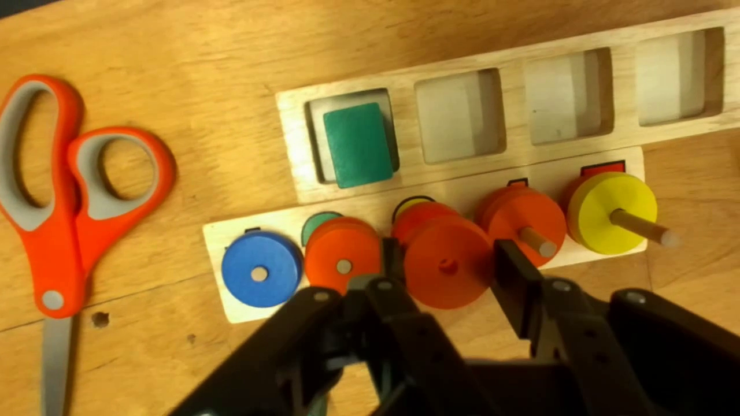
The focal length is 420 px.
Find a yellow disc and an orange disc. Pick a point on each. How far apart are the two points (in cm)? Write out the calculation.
Yellow disc: at (602, 213), depth ≈ 18.7 cm
Orange disc: at (448, 285), depth ≈ 16.5 cm
Gap across the image ≈ 7.7 cm
Depth gap = 18.7 - 16.5 = 2.2 cm
Distance = sqrt(gap across the image^2 + depth gap^2) = sqrt(7.7^2 + 2.2^2) = 8.0 cm
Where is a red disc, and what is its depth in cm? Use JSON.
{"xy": [419, 216], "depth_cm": 18.3}
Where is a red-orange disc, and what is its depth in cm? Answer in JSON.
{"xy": [514, 213], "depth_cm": 18.6}
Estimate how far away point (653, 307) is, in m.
0.114
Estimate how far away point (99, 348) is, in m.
0.234
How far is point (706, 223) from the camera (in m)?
0.223
